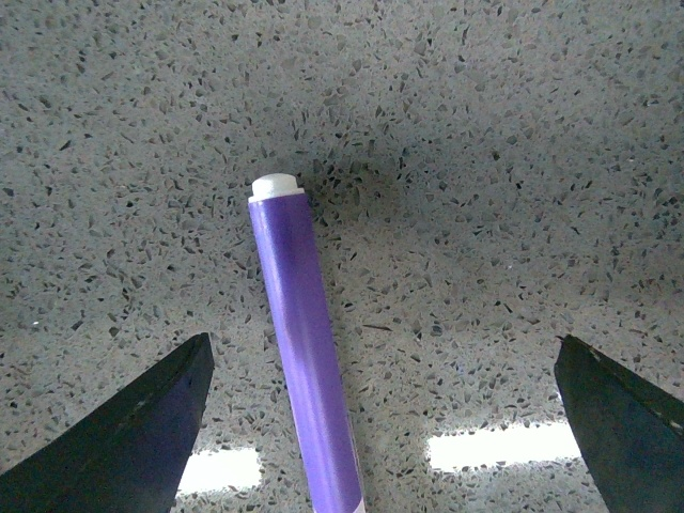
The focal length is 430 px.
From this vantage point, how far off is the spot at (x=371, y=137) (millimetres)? 120 millimetres.
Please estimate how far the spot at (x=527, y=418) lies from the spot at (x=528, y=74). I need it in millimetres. 101 millimetres.
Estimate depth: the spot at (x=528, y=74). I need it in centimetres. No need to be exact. 12 centimetres.
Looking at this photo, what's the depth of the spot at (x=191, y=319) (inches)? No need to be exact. 5 inches.
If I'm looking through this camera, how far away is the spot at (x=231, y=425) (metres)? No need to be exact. 0.13 metres.
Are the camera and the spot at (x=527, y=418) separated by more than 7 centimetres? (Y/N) Y.
